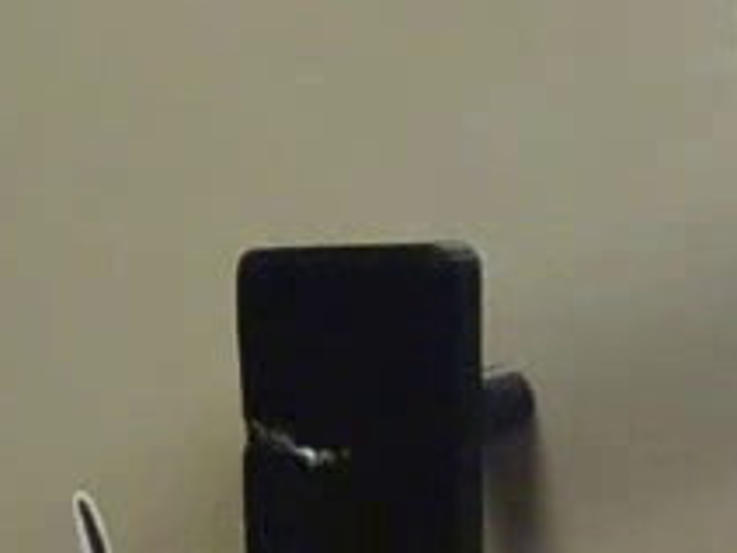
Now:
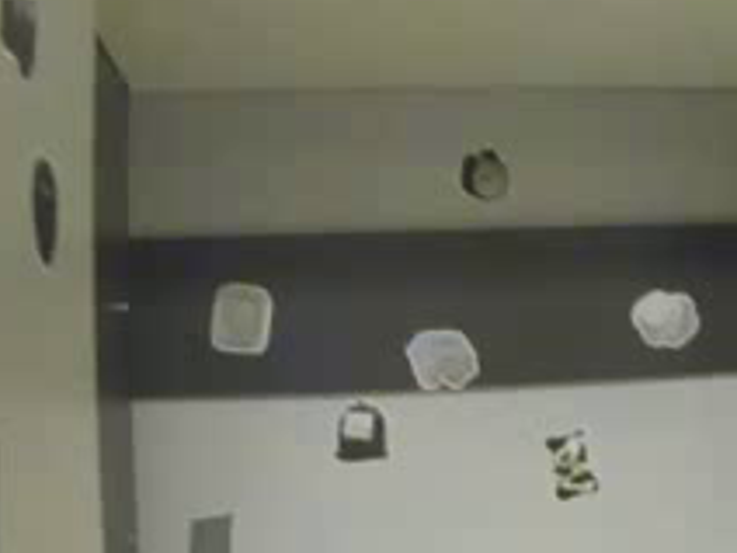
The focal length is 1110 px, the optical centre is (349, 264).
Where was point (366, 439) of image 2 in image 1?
hidden
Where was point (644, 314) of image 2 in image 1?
hidden
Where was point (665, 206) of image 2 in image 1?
hidden
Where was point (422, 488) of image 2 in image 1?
hidden
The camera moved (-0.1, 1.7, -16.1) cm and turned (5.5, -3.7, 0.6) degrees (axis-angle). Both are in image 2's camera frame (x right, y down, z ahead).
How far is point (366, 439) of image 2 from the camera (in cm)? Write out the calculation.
Same point in image 1: hidden, so can't triangulate
Estimated depth ≈ 75.1 cm
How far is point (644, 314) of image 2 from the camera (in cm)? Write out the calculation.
Same point in image 1: hidden, so can't triangulate
Estimated depth ≈ 77.0 cm
